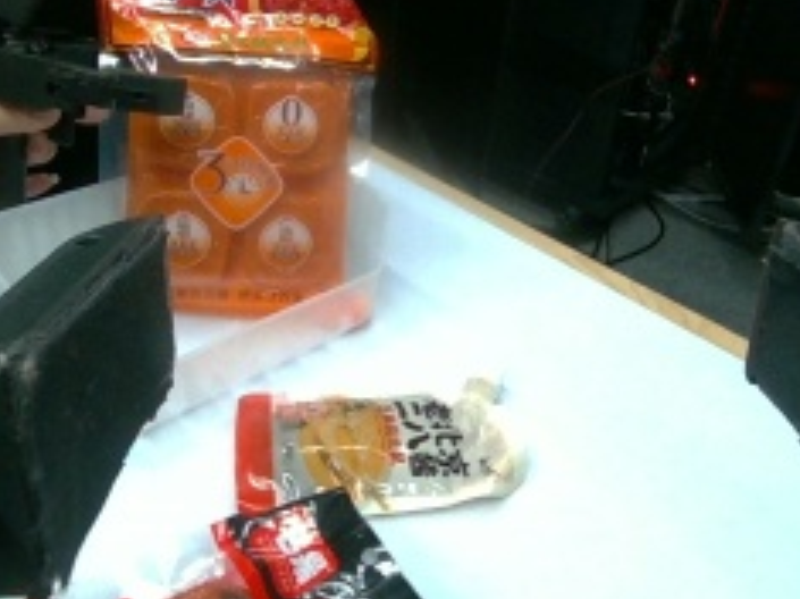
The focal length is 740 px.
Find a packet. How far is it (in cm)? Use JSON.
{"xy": [420, 454], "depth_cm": 40.8}
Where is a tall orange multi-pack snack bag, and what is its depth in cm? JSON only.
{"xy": [226, 1], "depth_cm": 49.3}
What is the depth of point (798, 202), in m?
2.050
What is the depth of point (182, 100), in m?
0.444
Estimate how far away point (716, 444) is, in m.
0.450
